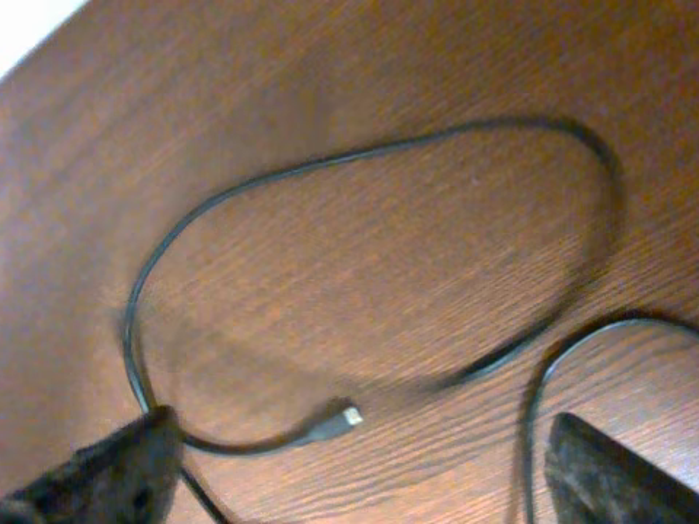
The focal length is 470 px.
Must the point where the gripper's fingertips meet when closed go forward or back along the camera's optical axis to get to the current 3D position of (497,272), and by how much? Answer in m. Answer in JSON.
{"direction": "forward", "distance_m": 0.180}

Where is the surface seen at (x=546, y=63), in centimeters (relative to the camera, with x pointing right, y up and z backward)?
(11.6, 11.6, -27.0)

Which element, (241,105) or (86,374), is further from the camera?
(86,374)

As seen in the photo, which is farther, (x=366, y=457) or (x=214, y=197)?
(x=214, y=197)

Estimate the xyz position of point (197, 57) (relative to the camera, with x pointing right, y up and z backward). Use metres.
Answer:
(-0.108, 0.146, -0.340)

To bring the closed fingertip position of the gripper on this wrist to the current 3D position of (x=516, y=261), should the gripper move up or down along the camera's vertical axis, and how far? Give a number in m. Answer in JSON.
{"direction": "up", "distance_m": 0.035}

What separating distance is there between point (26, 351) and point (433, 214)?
0.33 m

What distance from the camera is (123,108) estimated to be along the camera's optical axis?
1.175ft

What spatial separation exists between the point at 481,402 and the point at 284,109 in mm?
225

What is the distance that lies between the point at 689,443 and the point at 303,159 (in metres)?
0.28

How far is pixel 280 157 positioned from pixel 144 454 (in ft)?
0.85

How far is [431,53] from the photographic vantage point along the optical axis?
0.29 m

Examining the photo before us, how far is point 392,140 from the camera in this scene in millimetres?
296

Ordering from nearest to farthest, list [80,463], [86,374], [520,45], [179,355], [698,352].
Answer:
[80,463] < [698,352] < [520,45] < [179,355] < [86,374]

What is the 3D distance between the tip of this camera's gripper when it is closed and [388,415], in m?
0.21

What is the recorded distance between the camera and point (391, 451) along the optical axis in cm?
29.0

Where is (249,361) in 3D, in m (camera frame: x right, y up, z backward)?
(-0.066, -0.067, -0.321)

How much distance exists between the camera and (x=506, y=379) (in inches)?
10.70

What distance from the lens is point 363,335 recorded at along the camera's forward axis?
0.30 metres

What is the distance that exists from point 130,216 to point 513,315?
276mm

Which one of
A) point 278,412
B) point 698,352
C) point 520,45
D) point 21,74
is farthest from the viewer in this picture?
point 21,74

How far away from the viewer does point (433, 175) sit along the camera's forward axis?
11.34 inches

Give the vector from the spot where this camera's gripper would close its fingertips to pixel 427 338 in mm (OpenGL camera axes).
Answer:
(44, -12, -191)

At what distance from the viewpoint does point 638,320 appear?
9.91 inches

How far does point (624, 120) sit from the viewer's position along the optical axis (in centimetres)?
25.7

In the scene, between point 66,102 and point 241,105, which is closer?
point 241,105

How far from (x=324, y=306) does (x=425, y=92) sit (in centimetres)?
14.9
